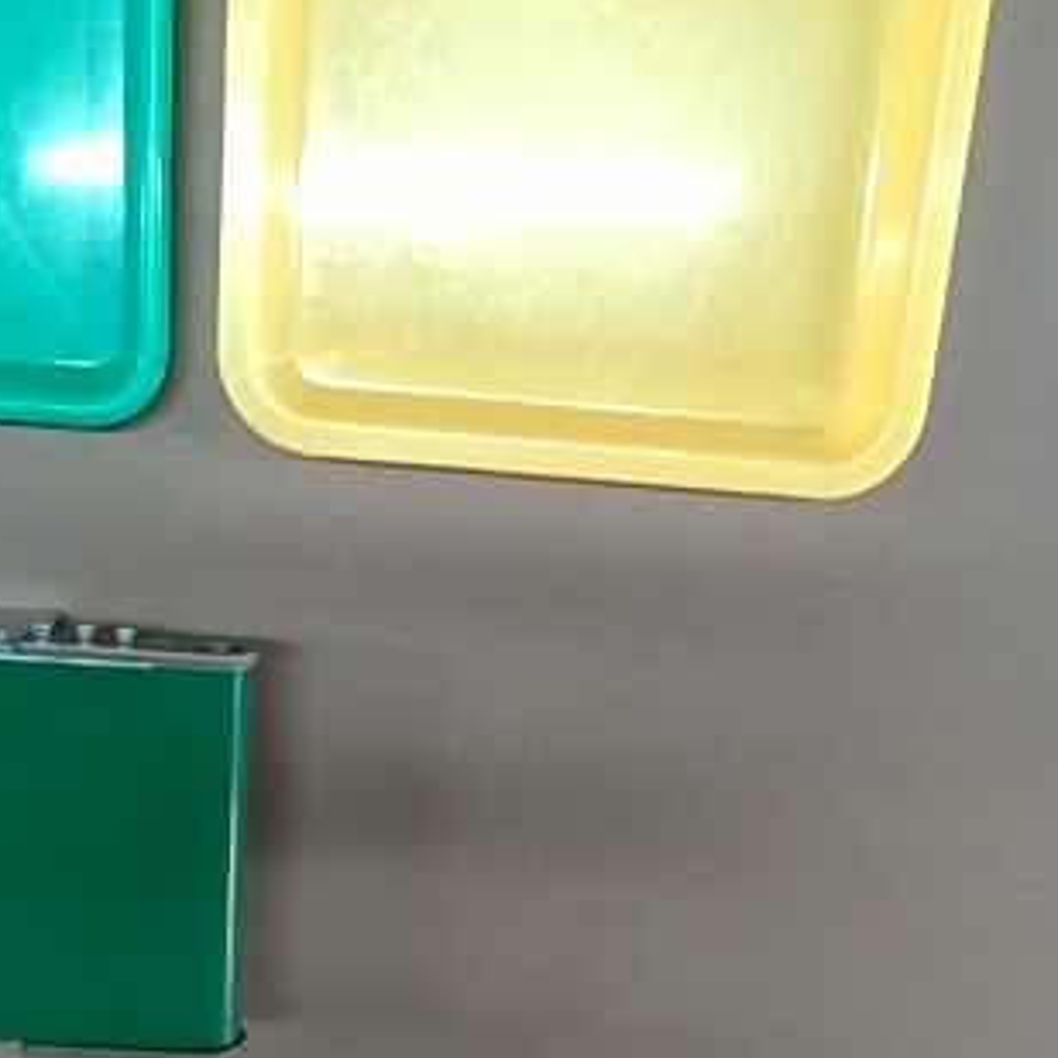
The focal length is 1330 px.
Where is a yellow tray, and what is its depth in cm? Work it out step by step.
Location: (595, 132)
Endpoints: (228, 156), (960, 178)
Apparent size = √((960 − 228)² + (178 − 156)²) = 732 px
True size ≈ 26.2 cm
Distance from the camera = focal length × true size / apparent size = 1330 × 26.2 / 732 = 47.6 cm
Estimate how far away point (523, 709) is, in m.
0.548
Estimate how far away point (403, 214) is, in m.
0.497
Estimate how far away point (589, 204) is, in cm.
49.9
